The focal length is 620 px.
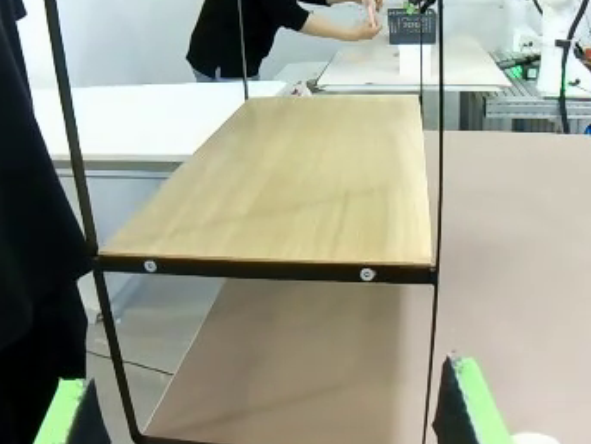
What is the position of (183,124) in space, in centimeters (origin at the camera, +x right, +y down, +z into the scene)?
(-23.1, -20.3, 126.7)

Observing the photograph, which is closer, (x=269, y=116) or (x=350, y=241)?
(x=350, y=241)

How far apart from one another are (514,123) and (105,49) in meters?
1.478

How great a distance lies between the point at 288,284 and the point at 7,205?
306mm

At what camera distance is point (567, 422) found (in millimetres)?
420

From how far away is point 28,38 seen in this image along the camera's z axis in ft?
5.972

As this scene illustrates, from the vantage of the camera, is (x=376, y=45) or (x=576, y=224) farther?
(x=376, y=45)

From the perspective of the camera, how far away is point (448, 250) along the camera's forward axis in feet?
2.225

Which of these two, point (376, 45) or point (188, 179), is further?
point (376, 45)

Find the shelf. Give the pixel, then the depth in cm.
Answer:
[274,178], 45.8 cm

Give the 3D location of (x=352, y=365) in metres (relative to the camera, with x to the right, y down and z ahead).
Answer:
(0.048, 0.119, 0.505)

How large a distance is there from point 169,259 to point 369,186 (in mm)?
155

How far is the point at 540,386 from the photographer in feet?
1.511

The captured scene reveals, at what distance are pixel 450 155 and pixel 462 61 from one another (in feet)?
3.873

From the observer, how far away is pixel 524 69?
2.163 m

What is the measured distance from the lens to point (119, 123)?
4.334 ft

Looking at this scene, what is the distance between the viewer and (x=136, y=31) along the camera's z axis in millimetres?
2420

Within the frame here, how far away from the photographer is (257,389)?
18.98 inches
